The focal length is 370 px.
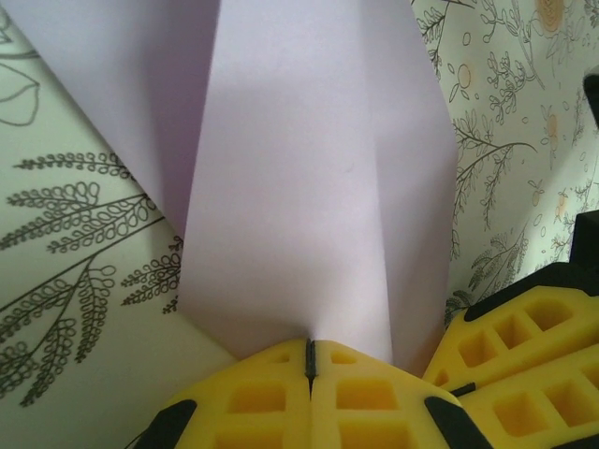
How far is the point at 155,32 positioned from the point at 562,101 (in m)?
0.223

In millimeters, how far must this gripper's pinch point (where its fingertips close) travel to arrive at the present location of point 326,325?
9

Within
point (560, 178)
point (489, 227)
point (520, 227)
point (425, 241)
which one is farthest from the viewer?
point (560, 178)

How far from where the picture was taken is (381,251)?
0.345ft

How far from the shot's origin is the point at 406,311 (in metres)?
0.122

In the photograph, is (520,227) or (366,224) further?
(520,227)

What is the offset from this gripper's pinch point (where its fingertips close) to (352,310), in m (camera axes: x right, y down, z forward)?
(0.012, -0.011, 0.005)

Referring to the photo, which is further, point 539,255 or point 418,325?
point 539,255

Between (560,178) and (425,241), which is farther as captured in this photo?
(560,178)

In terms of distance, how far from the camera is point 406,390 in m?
0.066

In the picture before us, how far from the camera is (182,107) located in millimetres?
68

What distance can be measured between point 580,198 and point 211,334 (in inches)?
10.17

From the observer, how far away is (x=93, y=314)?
0.214 feet

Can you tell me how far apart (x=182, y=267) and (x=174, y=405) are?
0.99 inches

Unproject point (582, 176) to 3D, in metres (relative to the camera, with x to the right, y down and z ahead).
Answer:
(0.183, -0.032, 0.235)

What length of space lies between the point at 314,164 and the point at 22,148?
0.054 metres

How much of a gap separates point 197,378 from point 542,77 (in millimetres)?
208

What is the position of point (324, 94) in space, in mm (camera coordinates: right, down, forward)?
(5, -30, 85)

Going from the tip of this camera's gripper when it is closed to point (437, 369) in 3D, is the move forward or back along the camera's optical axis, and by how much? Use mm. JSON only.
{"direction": "forward", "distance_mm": 21}

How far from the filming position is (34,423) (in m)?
0.061

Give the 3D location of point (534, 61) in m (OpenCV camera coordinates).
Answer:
(0.113, -0.080, 0.176)

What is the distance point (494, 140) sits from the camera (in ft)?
0.511

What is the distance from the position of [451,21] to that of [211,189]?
0.367ft

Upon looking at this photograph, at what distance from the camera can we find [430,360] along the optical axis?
0.435 ft

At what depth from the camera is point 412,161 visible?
0.113m

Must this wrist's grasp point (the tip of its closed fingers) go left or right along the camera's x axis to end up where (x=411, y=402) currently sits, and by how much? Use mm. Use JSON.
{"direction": "right", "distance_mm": 17}

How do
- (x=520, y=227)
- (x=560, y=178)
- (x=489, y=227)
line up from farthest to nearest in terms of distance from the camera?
(x=560, y=178) → (x=520, y=227) → (x=489, y=227)
